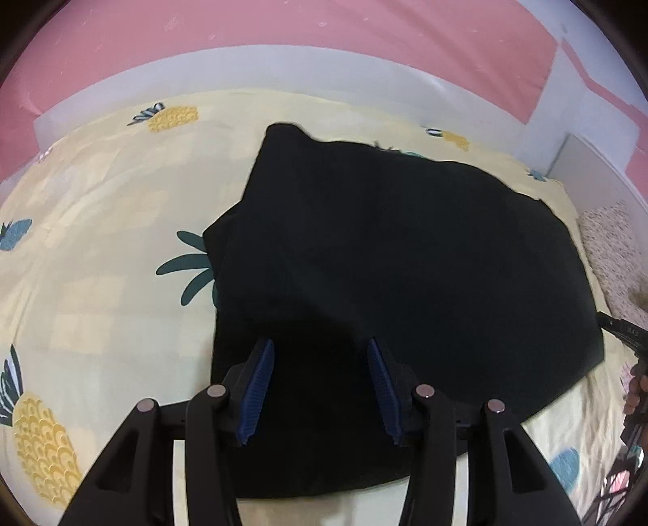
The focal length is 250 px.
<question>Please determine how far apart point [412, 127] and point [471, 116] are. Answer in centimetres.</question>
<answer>27.5</answer>
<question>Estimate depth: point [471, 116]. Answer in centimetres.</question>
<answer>58.9</answer>
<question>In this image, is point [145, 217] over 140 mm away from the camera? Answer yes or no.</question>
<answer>Yes.</answer>
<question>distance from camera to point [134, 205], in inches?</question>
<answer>10.0</answer>
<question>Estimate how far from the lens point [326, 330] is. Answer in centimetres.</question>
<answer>13.8</answer>
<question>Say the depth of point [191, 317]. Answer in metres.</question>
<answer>0.189</answer>
